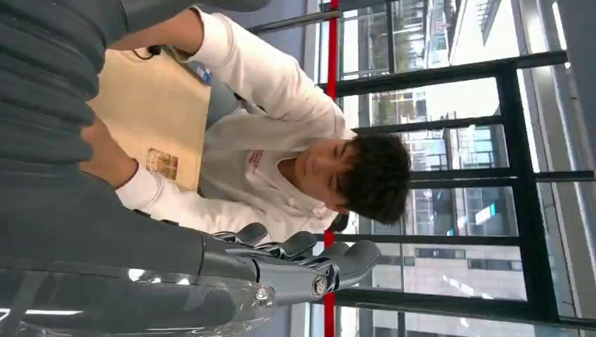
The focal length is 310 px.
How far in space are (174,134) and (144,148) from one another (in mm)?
100

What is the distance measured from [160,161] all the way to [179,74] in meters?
0.221

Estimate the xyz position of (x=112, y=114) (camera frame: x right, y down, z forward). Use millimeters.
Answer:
(-330, -99, 534)

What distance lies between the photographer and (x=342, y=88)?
14.045ft

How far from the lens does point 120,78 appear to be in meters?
0.554

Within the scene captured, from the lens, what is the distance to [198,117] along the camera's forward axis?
2.545ft

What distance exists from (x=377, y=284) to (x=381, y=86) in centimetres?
257.2

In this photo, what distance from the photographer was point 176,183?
2.189 ft

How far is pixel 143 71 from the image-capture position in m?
0.610

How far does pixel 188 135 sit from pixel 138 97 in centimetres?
15.9

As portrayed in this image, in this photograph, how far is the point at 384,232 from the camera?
360.0 centimetres

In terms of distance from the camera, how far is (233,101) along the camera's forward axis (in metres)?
1.204

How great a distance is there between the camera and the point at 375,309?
11.060 feet

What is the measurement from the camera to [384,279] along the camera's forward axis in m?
3.484

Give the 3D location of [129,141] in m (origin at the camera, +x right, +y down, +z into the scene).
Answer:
(-0.316, -0.055, 0.565)

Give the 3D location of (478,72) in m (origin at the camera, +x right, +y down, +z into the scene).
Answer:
(2.240, -1.226, 3.758)

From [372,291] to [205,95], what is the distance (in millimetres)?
3295

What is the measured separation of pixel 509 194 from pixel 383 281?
1.671 m
